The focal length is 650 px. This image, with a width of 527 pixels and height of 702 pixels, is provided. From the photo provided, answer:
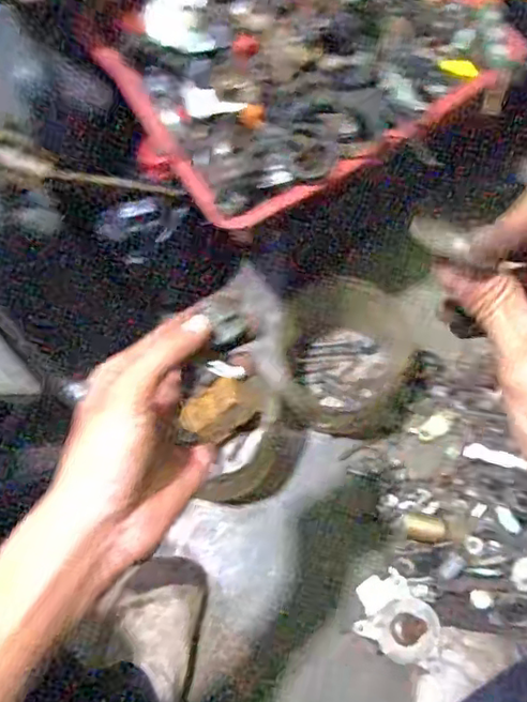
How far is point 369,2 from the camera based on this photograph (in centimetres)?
53.3

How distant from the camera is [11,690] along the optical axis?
0.301 m

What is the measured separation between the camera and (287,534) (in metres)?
0.725

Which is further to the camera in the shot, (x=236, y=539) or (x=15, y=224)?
(x=236, y=539)

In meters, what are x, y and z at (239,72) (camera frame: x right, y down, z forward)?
(-0.019, -0.226, 0.526)

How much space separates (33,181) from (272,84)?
0.237m

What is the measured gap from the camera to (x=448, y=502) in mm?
706

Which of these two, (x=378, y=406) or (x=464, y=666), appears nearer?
(x=464, y=666)

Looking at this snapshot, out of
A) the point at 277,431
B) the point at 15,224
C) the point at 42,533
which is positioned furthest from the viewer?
the point at 277,431

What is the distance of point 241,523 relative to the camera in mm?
728

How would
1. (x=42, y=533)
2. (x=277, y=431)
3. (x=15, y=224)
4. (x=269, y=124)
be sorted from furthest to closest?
1. (x=277, y=431)
2. (x=15, y=224)
3. (x=269, y=124)
4. (x=42, y=533)

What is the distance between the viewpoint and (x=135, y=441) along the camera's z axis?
312 millimetres

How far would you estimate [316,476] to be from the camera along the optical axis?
737mm

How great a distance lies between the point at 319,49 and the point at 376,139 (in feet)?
0.279

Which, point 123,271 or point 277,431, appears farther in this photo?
point 277,431

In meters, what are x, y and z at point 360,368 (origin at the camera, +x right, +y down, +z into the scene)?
(0.116, 0.021, 0.773)

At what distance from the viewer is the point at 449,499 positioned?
27.80 inches

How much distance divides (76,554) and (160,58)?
1.346ft

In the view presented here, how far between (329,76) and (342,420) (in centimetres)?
37.7

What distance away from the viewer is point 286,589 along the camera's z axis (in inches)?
27.92

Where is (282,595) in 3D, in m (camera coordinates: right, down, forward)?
(0.021, 0.265, 0.707)

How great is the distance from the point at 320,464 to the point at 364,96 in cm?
39.7
